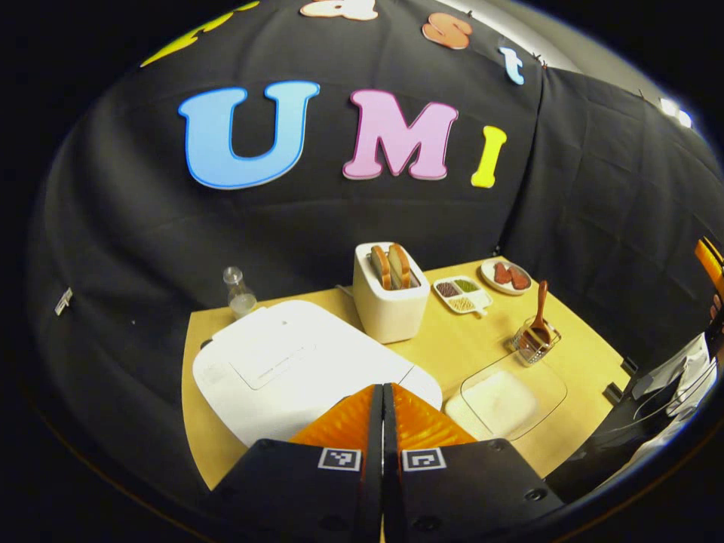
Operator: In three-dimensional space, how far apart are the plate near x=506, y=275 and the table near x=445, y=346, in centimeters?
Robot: about 48.5 cm
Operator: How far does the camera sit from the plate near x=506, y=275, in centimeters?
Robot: about 80.2 cm
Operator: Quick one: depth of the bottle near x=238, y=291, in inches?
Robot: about 17.2 in
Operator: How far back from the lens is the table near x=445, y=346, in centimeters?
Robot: about 52.6 cm
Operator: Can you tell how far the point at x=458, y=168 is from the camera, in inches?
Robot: about 27.4 in
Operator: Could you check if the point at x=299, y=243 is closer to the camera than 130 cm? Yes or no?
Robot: yes
